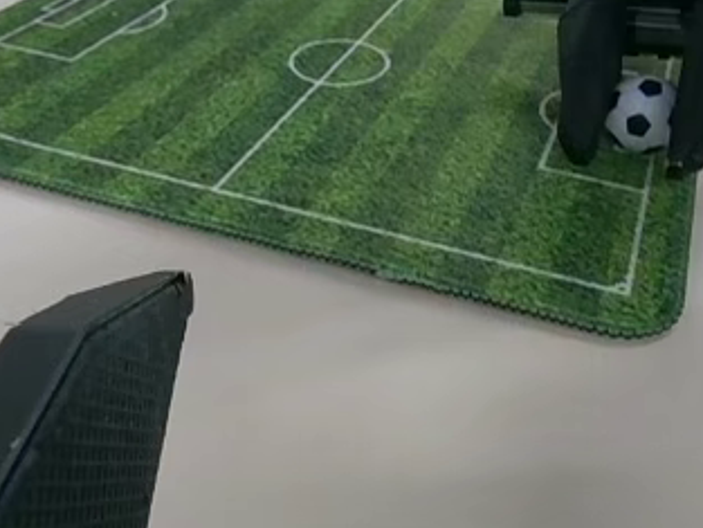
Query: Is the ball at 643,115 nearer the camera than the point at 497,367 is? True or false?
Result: False
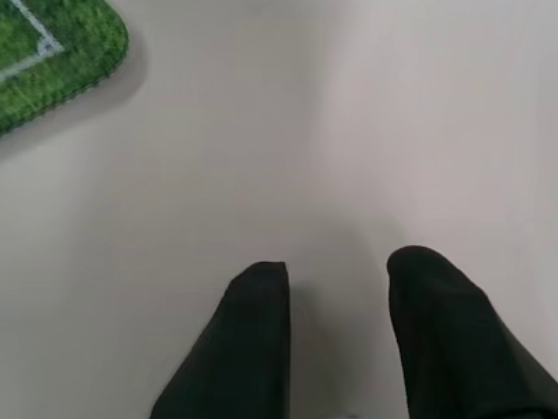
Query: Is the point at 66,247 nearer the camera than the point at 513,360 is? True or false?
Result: False
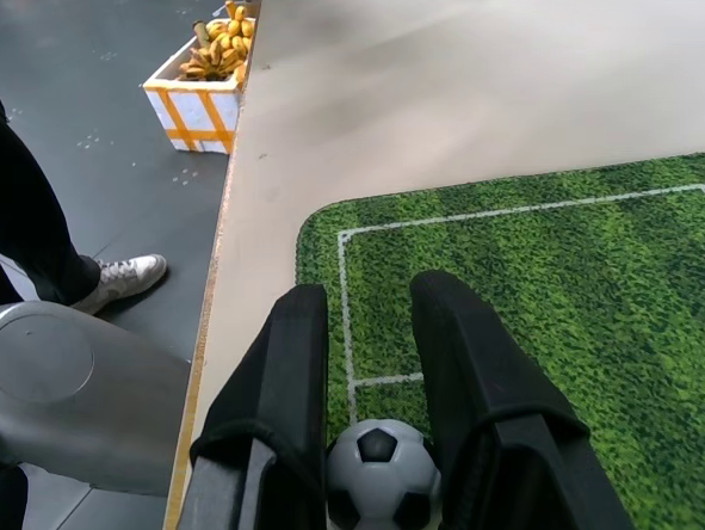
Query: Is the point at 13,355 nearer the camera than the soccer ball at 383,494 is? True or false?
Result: False
